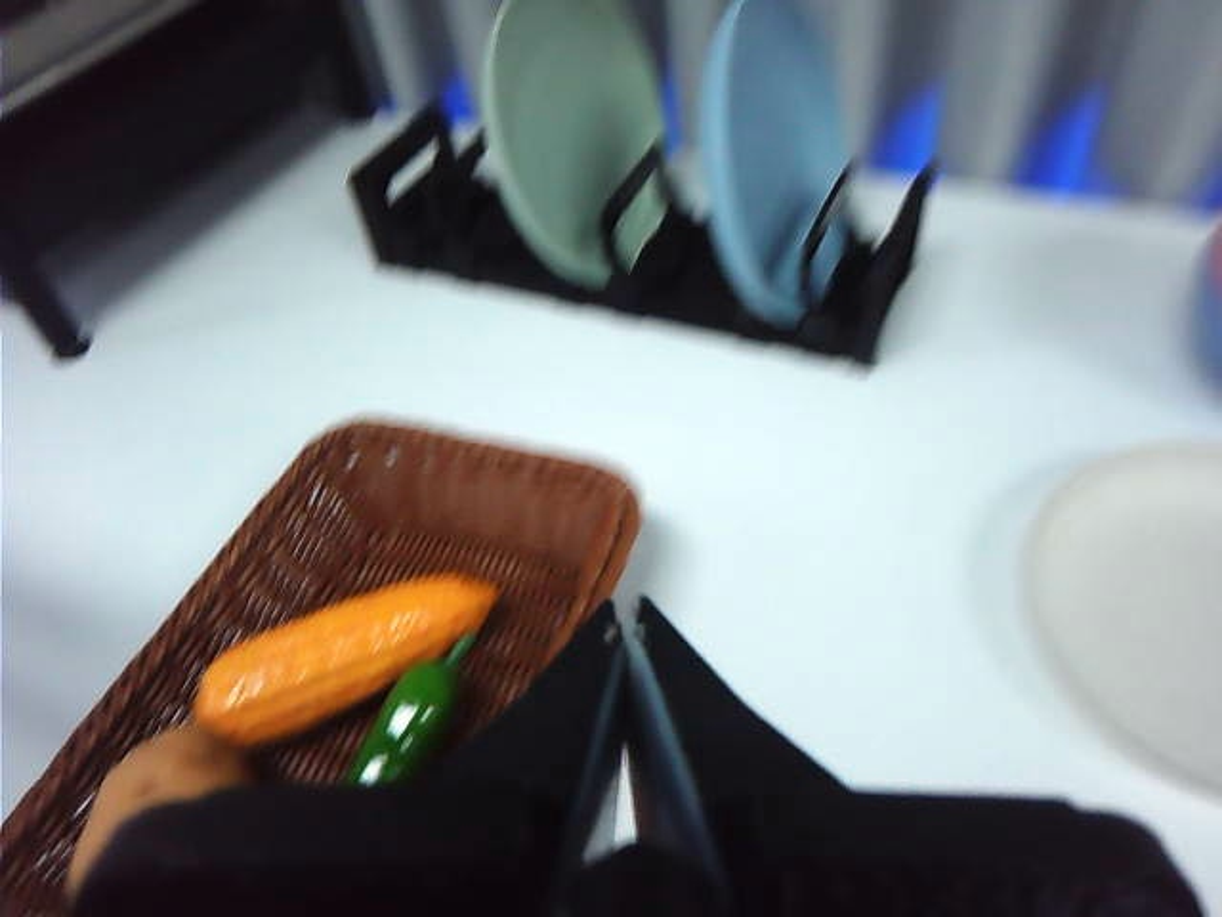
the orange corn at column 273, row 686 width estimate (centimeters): 4
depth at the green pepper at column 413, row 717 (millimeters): 369
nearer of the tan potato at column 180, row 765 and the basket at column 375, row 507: tan potato
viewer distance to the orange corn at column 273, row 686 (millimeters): 381
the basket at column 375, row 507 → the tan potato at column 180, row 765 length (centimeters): 18
